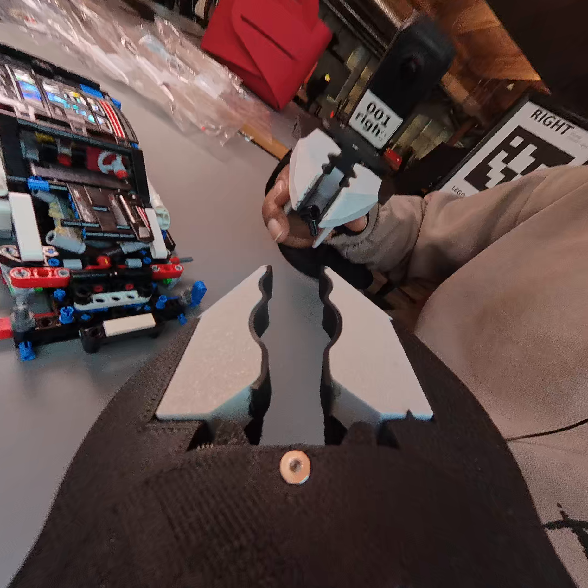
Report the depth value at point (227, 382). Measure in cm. Point (227, 382) sits about 7.2 centimetres away.
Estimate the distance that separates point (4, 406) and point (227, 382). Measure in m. Estimated: 0.125 metres.
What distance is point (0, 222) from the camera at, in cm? It's about 14.5 centimetres away.
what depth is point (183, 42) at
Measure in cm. Close to 42.2 centimetres.
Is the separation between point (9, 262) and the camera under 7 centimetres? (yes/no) No
